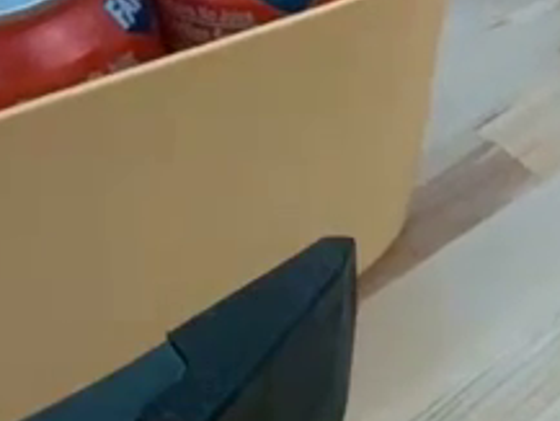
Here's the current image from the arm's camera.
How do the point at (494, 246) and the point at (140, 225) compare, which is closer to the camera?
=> The point at (140, 225)
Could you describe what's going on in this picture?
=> A tan container with a rounded corner fills much of the view, and red items with blue and white markings peek over its top edge. A dark gripper finger reaches in from the bottom, close to the container's side. Behind it is a surface with a pale wood-plank pattern, and the picture is a little blurry.
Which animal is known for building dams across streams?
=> The beaver
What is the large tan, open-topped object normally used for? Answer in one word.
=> Storage
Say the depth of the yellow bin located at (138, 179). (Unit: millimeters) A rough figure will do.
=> Around 216mm
